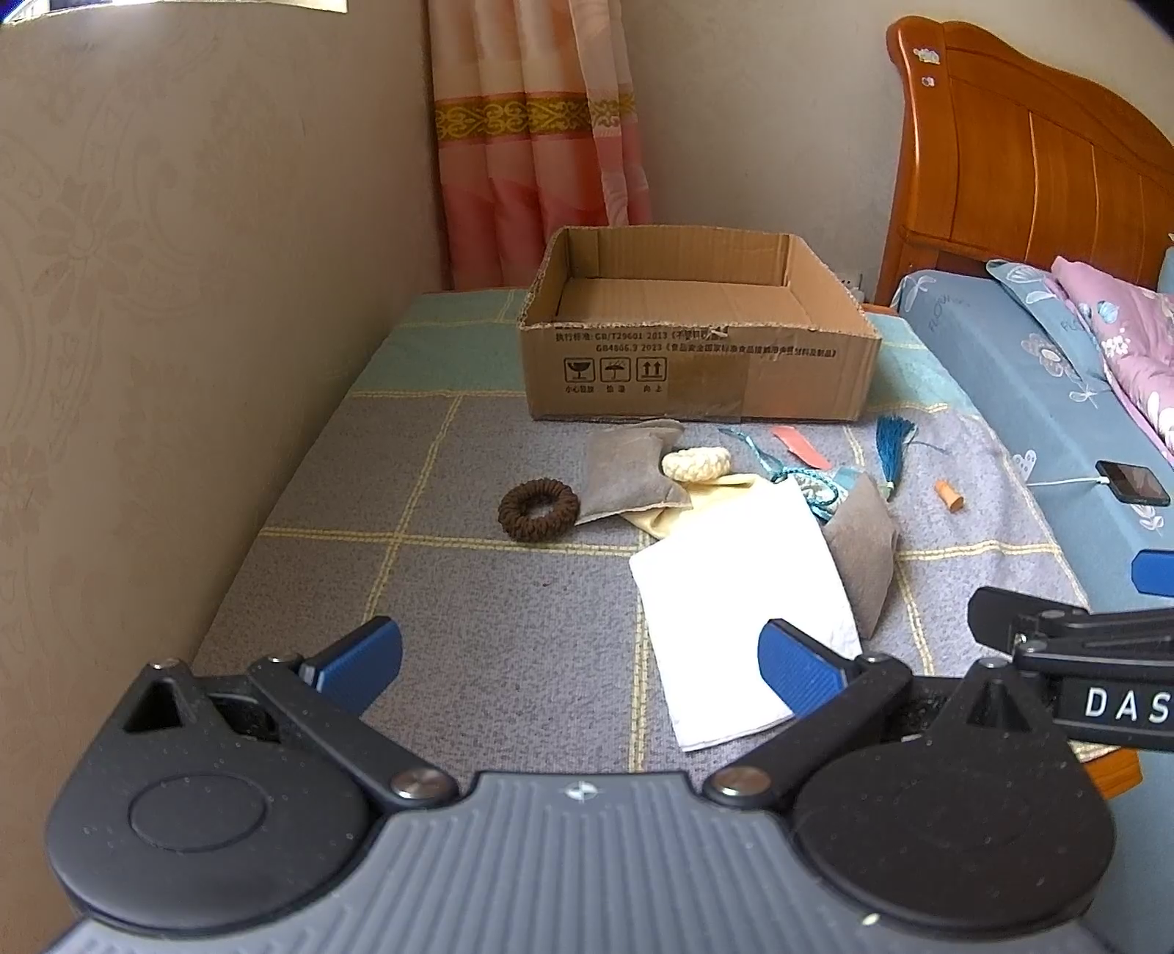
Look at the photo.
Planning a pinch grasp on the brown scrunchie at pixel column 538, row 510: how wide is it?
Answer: 1.9in
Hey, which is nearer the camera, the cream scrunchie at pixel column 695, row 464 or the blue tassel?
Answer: The cream scrunchie sits closer.
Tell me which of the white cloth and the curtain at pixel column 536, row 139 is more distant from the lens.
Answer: Farther: the curtain
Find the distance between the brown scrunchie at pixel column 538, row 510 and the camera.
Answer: Looks like 13.0in.
